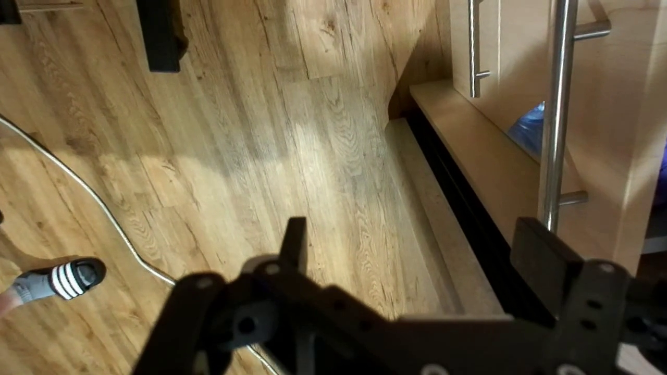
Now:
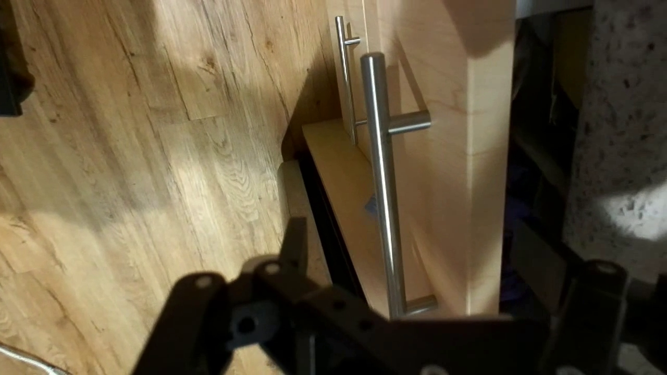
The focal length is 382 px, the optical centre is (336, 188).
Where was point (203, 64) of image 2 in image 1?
[324, 27]
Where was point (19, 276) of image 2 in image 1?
[165, 210]
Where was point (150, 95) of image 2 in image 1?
[278, 55]
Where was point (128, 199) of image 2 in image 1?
[252, 149]
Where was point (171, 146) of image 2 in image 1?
[291, 102]
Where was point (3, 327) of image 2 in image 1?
[151, 251]
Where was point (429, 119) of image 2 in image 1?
[609, 26]
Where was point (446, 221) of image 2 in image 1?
[615, 113]
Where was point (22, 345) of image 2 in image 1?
[163, 267]
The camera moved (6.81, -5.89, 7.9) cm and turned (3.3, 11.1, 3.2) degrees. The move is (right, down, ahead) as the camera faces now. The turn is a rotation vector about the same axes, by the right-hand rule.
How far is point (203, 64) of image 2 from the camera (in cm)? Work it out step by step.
In image 1: (324, 27)
Lens distortion: small
With the camera's turn undone = (324, 27) rotated by (-3.3, -11.1, -3.2) degrees = (241, 51)
Shift in x = 241 - 203 = 38 px
Pixels from centre = 241 - 336 = -95 px
Depth = (focal length · move right - pixels from centre · move ahead) / shift = (382 · 6.81 - (-95) · 7.9) / 38 = (2601.42 - (-750.5)) / 38 = 3351.92 / 38 = 88.2 cm
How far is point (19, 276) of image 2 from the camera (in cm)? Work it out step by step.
In image 1: (165, 210)
Lens distortion: small
With the camera's turn undone = (165, 210) rotated by (-3.3, -11.1, -3.2) degrees = (67, 249)
Shift in x = 67 - 19 = 48 px
Pixels from centre = 67 - 336 = -269 px
Depth = (focal length · move right - pixels from centre · move ahead) / shift = (382 · 6.81 - (-269) · 7.9) / 48 = (2601.42 - (-2125.1)) / 48 = 4726.52 / 48 = 98.5 cm
